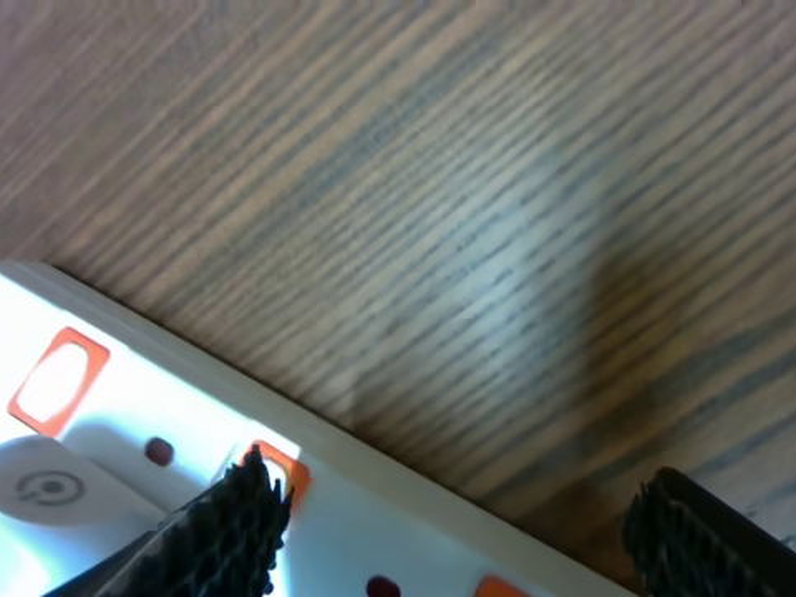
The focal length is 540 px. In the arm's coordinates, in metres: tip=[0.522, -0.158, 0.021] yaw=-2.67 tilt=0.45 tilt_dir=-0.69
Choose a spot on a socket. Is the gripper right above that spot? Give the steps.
Socket: at (128, 456)
Going straight down, the gripper lands at: (492, 451)
Gap right in the picture ≈ -0.072 m
Gap up in the picture ≈ 0.001 m
Picture right, in the arm's axes = (cos(yaw), sin(yaw)) = (cos(-2.67), sin(-2.67)) = (-0.891, -0.454)
Picture up, in the arm's axes = (-sin(yaw), cos(yaw)) = (0.454, -0.891)
Move = gap right * picture right + gap up * picture up = -0.072 * (-0.891, -0.454) + 0.001 * (0.454, -0.891) = (0.065, 0.032) m
New position = tip + move = (0.522, -0.158) + (0.065, 0.032) = (0.587, -0.126) m
Distance to move = sqrt(0.065^2 + 0.032^2) = 0.072 m
Lined up (within 0.02 m)? 0.072 >= 0.02, so no
